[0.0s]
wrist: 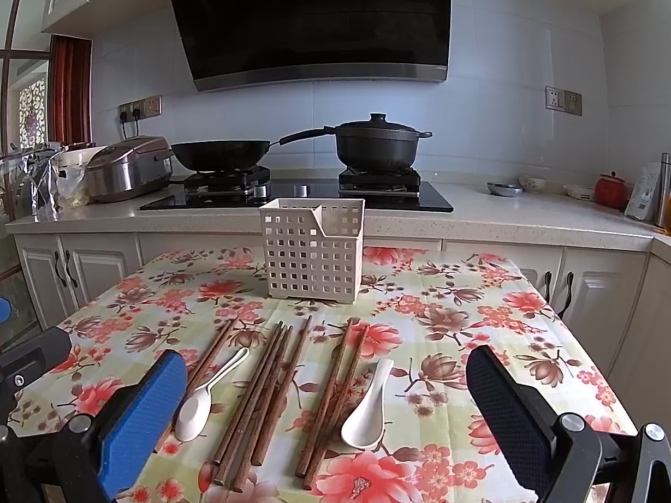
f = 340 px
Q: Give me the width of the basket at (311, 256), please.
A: Maybe 15.0 cm.
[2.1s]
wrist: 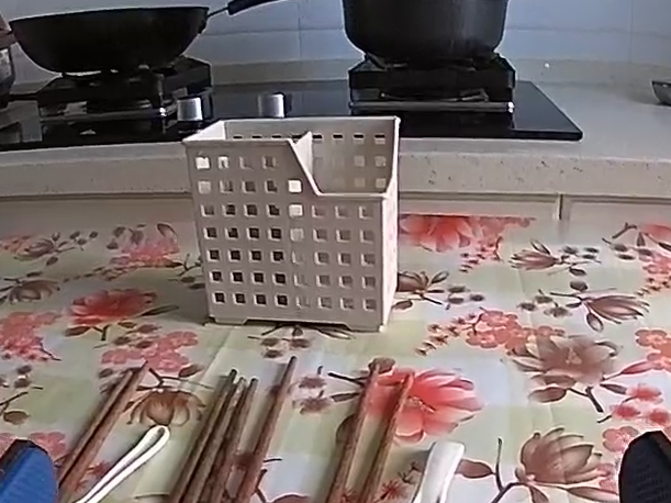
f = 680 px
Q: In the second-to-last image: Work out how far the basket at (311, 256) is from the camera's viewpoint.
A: Approximately 50.1 cm.
